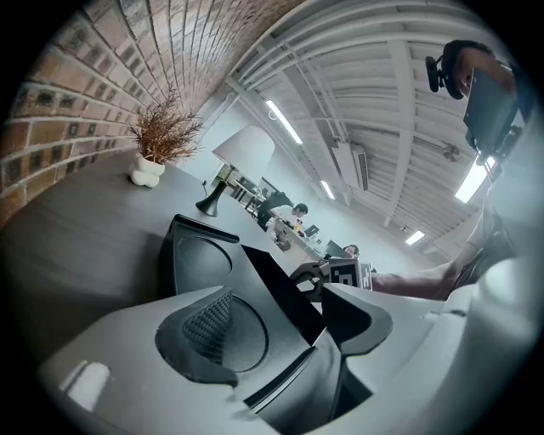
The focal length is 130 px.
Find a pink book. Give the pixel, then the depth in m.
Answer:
I don't see any pink book in this image.
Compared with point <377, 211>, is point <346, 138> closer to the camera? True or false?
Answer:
true
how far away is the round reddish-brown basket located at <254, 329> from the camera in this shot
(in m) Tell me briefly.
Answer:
I can't see the round reddish-brown basket here.
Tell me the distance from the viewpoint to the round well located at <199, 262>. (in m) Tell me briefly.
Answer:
Seen from the camera, the round well located at <199, 262> lies at a depth of 0.15m.
